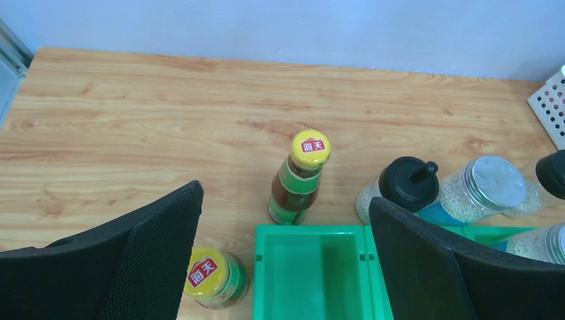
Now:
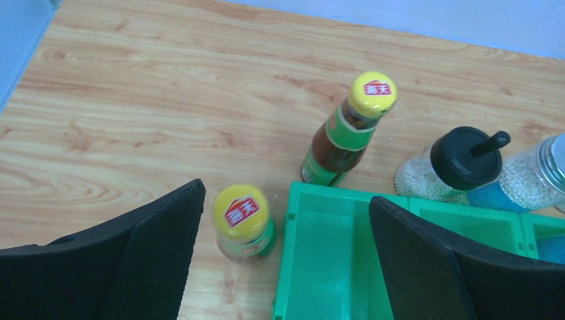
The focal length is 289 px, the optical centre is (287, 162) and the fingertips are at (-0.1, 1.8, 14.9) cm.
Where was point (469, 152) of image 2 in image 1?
[409, 180]
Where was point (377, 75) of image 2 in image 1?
[312, 132]
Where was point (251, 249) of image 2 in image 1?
[219, 299]
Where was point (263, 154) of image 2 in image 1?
[232, 197]
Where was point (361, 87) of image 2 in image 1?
[300, 145]
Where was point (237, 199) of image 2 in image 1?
[197, 261]
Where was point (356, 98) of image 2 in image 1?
[295, 155]
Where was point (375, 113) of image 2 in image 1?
[314, 166]
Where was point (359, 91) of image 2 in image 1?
[298, 148]
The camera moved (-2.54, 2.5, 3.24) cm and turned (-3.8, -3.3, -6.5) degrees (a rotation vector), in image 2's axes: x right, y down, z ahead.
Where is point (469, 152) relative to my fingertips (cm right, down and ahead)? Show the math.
Match in image 1: (409, 180)
Lens distortion: small
Corrected for the turn = (409, 180) rotated by (3.8, 3.3, 6.5) degrees = (427, 176)
Parallax in x = 427 - 469 = -42 px
Pixels from centre = 427 - 287 = 140 px
Depth = (focal length * move right - pixels from centre * move ahead) / parallax = (289 * (-2.54) - 140 * 3.24) / (-42) = (-734.06 - 453.6) / (-42) = -1187.66 / (-42) = 28.3 cm
Right of the camera ~ 18.0 cm
Down from the camera ~ -1.0 cm
Offset = (right, down, depth) - fingertips = (18.0, -1.0, 28.3) - (-0.1, 1.8, 14.9) = (18.1, -2.8, 13.4) cm
Between the fingers? no
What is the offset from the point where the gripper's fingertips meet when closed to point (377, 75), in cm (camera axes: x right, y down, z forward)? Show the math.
Match in image 1: (312, 132)
Lens distortion: small
Corrected for the turn = (312, 132) rotated by (3.8, 3.3, 6.5) degrees = (334, 116)
Parallax in x = 334 - 377 = -43 px
Pixels from centre = 334 - 287 = 47 px
Depth = (focal length * move right - pixels from centre * move ahead) / parallax = (289 * (-2.54) - 47 * 3.24) / (-43) = (-734.06 - 152.28) / (-43) = -886.34 / (-43) = 20.6 cm
Right of the camera = (x - centre x) * depth / focal length = (377 - 287) * 20.6 / 289 = 6.4 cm
Down from the camera = (y - centre y) * depth / focal length = (75 - 162) * 20.6 / 289 = -6.2 cm
Offset = (right, down, depth) - fingertips = (6.4, -6.2, 20.6) - (-0.1, 1.8, 14.9) = (6.5, -8.0, 5.7) cm
Between the fingers? no
